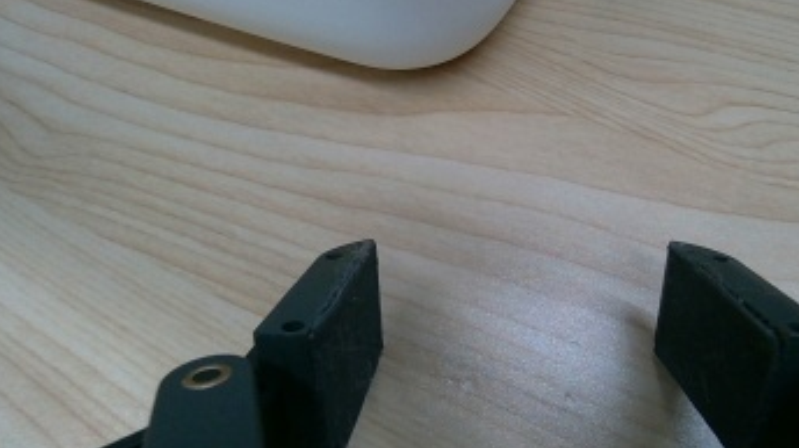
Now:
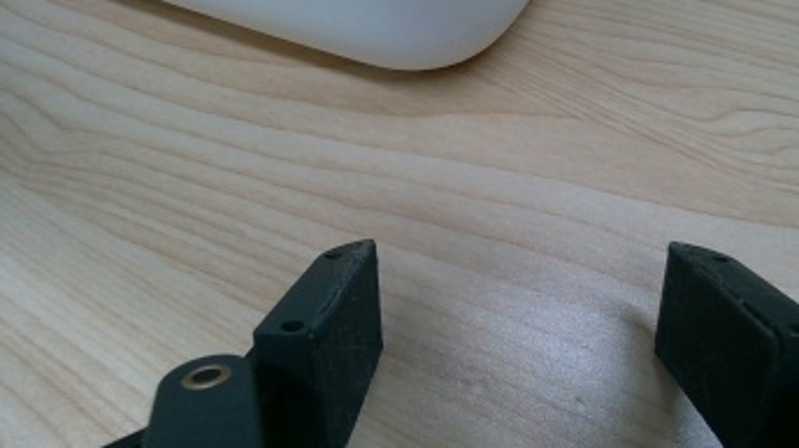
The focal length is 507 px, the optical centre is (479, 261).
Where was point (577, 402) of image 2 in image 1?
[566, 398]
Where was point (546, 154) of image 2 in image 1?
[536, 151]
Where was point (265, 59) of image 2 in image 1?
[255, 60]
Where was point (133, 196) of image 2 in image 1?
[123, 198]
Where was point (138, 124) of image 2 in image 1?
[127, 126]
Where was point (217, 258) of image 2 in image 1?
[207, 260]
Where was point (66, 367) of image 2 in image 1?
[56, 370]
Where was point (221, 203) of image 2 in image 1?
[211, 204]
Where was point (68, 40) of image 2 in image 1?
[57, 44]
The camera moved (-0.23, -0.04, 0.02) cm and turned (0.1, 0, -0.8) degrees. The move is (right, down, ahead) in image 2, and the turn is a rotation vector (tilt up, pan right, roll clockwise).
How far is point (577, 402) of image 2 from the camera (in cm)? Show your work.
In image 1: (566, 398)
Lens distortion: small
Corrected for the turn = (566, 398) rotated by (-0.1, 0, 0.8) degrees = (564, 400)
Disparity in x = 564 - 577 = -13 px
Pixels from centre = 564 - 479 = 85 px
Depth = (focal length * move right - pixels from centre * move ahead) / disparity = (507 * (-0.23) - 85 * 0.02) / (-13) = (-116.61 - 1.7) / (-13) = -118.31 / (-13) = 9.1 cm
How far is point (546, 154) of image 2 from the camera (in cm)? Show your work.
In image 1: (536, 151)
Lens distortion: small
Corrected for the turn = (536, 151) rotated by (-0.1, 0, 0.8) degrees = (538, 153)
Disparity in x = 538 - 546 = -8 px, too small to triangulate
Estimated depth ≈ 13.2 cm
